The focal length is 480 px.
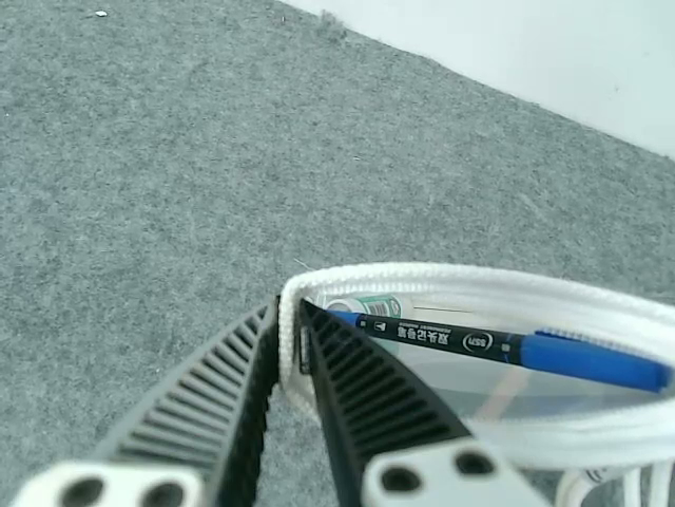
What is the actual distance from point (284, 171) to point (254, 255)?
0.073m

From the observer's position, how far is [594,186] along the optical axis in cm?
37.5

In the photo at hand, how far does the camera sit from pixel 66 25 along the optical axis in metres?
0.392

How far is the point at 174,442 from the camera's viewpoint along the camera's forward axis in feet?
0.278

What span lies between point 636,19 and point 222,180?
33.7 centimetres

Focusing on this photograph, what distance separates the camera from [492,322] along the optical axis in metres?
0.157

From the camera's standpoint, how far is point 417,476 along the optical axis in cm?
7.4

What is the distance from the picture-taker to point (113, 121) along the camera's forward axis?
0.352 metres

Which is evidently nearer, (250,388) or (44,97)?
(250,388)

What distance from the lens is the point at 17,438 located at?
249 millimetres

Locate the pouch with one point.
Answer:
(475,279)

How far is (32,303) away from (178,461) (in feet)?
0.829

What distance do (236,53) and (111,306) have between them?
238 millimetres

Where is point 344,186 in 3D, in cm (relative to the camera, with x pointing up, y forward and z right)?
(5.3, 35.2, 0.6)

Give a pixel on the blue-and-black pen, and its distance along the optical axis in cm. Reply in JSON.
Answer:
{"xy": [496, 342], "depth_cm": 15.0}

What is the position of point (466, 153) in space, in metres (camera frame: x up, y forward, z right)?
(0.083, 0.379, 0.104)

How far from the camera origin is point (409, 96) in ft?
1.323

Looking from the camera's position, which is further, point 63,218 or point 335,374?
point 63,218
